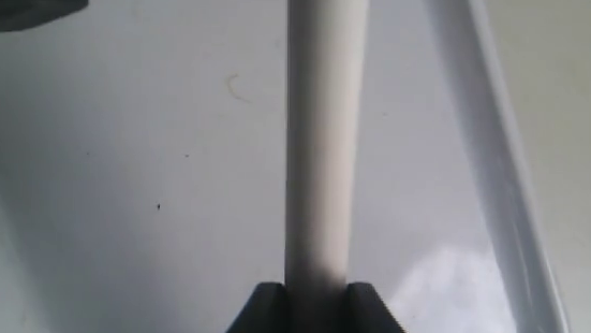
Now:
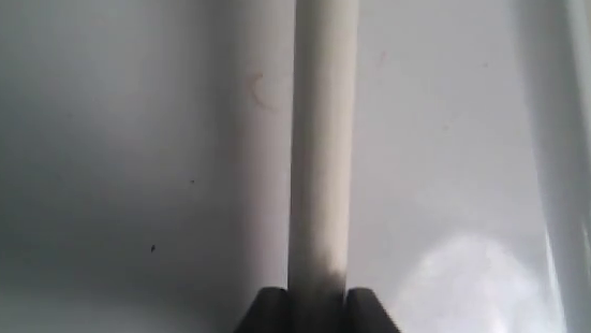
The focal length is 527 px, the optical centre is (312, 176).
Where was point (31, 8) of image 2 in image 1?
[69, 33]
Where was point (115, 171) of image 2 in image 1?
[131, 150]
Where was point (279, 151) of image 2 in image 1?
[255, 135]
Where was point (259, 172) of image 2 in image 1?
[240, 151]
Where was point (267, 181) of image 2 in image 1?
[247, 157]
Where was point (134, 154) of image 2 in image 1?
[145, 137]
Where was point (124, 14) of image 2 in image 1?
[136, 35]
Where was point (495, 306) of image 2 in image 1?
[440, 260]
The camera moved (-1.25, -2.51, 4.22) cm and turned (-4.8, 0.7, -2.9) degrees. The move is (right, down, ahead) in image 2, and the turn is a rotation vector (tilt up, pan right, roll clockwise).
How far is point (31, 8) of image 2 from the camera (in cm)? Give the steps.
Match in image 1: (69, 33)
Lens distortion: small
With the camera's turn undone = (69, 33) rotated by (4.8, -0.7, 2.9) degrees = (63, -29)
Disparity in y = -29 − 8 = -37 px
Pixels from centre = -29 − 176 = -205 px
Depth = (focal length × move down − pixels from centre × move ahead) / disparity = (527 × (-2.51) − (-205) × 4.22) / (-37) = (-1322.77 − (-865.1)) / (-37) = -457.67 / (-37) = 12.4 cm
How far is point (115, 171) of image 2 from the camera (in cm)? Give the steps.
Match in image 1: (131, 150)
Lens distortion: small
With the camera's turn undone = (131, 150) rotated by (4.8, -0.7, 2.9) degrees = (125, 96)
Disparity in y = 96 − 171 = -75 px
Pixels from centre = 96 − 176 = -80 px
Depth = (focal length × move down − pixels from centre × move ahead) / disparity = (527 × (-2.51) − (-80) × 4.22) / (-75) = (-1322.77 − (-337.6)) / (-75) = -985.17 / (-75) = 13.1 cm
